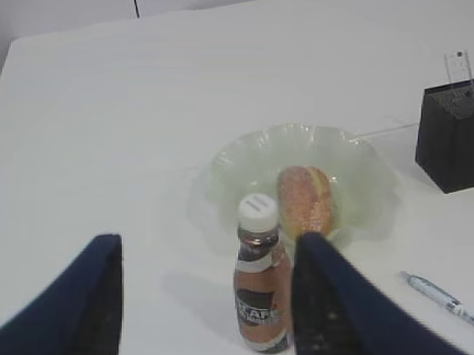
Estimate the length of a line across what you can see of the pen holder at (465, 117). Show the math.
Physical span ≈ 13.3 cm
Opposite edges: (457, 190), (472, 80)
Span in pixels = √((472 − 457)² + (190 − 80)²) = 111 px
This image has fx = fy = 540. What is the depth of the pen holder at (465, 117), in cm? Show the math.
Depth = focal length × physical span / span in pixels = 540 × 13.3 / 111 = 64.7 cm
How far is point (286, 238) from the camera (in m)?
0.61
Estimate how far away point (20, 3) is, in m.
1.20
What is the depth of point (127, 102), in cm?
94.3
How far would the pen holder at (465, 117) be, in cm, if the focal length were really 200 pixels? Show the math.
Depth = focal length × physical span / span in pixels = 200 × 13.3 / 111 = 24.0 cm
